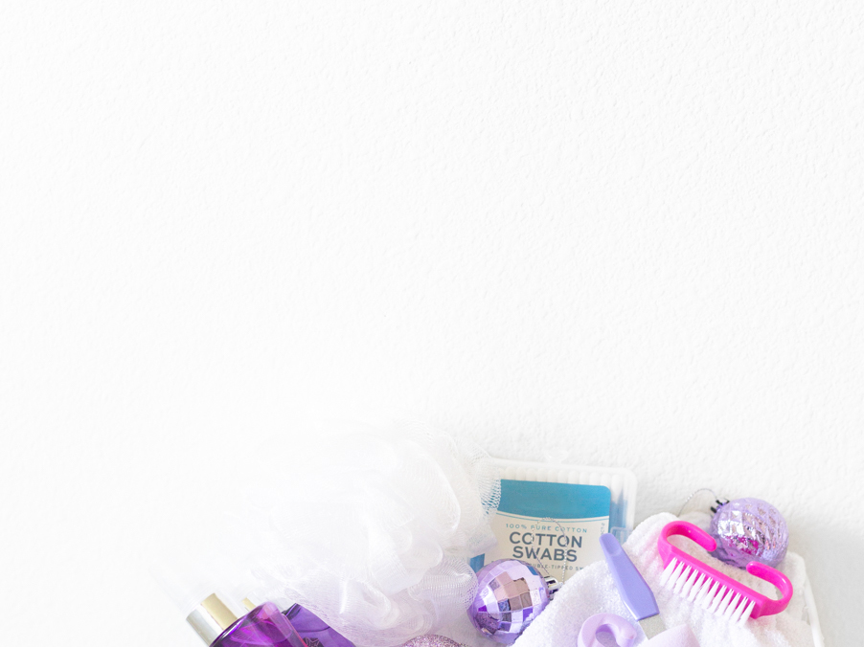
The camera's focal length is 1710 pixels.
The pink hair brush near [716, 581] is roughly 3.1 cm across.
The white mesh loofah near [371, 532] measures 12.0 cm across.
The distance from the camera to the white mesh loofah near [371, 532] is 82.1 cm.
Measured along its longest side, the pink hair brush near [716, 581] is about 6.9 cm.
The pink hair brush near [716, 581] appears at a camera distance of 84.0 cm.
